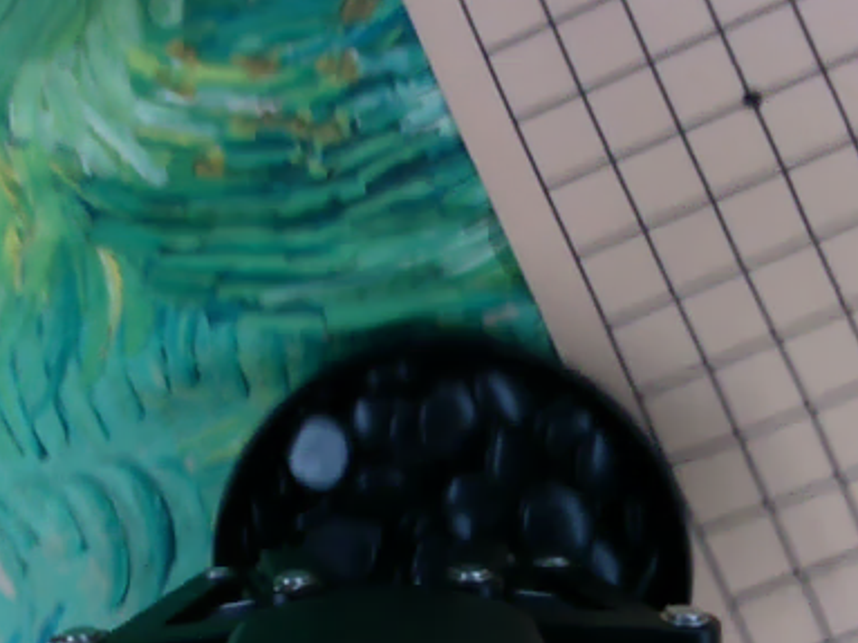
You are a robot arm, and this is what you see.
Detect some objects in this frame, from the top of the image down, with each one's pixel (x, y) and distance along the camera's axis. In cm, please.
1. black go stone: [502, 397]; 28.3 cm
2. black go stone: [449, 415]; 28.5 cm
3. black go stone: [372, 417]; 28.8 cm
4. black go stone: [565, 426]; 28.0 cm
5. black go stone: [319, 453]; 29.0 cm
6. black go stone: [509, 458]; 28.2 cm
7. black go stone: [599, 469]; 27.8 cm
8. black go stone: [377, 489]; 28.8 cm
9. black round bowl: [263, 507]; 29.4 cm
10. black go stone: [473, 507]; 28.4 cm
11. black go stone: [554, 518]; 27.9 cm
12. black go stone: [346, 550]; 29.1 cm
13. black go stone: [605, 563]; 28.1 cm

